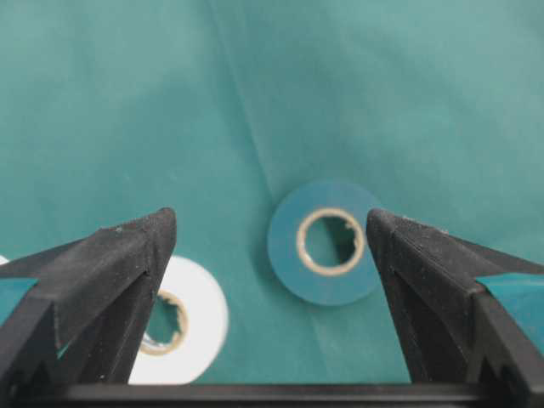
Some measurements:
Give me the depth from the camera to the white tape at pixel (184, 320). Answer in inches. 13 inches.
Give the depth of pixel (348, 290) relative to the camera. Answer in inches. 12 inches.
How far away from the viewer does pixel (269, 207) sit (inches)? 13 inches.
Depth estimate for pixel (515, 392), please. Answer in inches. 3 inches.
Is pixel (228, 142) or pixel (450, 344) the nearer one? Pixel (450, 344).
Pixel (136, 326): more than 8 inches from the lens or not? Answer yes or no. No.
